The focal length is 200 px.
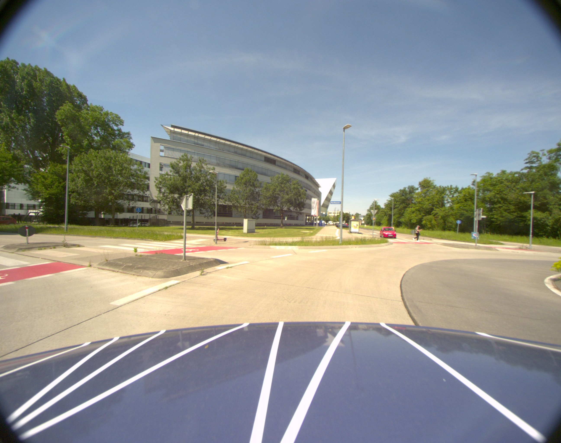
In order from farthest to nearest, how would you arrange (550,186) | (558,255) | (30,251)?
(550,186)
(558,255)
(30,251)

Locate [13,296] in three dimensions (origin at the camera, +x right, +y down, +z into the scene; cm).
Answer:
(-603, 163, 442)

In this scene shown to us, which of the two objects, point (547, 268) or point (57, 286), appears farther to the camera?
point (547, 268)

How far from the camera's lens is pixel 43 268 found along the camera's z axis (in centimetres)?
681

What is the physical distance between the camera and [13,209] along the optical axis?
6175 centimetres

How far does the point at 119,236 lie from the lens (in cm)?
1785

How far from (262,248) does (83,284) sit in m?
8.42

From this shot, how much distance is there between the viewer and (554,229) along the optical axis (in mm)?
24375

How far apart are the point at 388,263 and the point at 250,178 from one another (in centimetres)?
2887

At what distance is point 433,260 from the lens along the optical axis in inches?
396

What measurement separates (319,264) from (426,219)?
56.2 meters

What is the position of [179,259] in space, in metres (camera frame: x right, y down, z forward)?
(-4.22, 1.45, 8.11)

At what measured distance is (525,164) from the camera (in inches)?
1493

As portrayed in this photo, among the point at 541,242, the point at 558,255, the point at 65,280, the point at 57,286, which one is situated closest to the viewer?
the point at 57,286

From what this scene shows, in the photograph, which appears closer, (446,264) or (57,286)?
(57,286)

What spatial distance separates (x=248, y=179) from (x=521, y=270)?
3185 cm

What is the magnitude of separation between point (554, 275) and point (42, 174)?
5612 centimetres

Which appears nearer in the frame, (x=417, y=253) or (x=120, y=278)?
(x=120, y=278)

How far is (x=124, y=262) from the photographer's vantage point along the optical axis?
23.5ft

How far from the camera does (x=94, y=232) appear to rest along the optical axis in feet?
61.3

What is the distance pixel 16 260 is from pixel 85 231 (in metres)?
14.0

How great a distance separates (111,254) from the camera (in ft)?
31.6

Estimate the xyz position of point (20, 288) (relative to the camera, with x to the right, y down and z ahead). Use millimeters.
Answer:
(-6444, 1607, 4868)
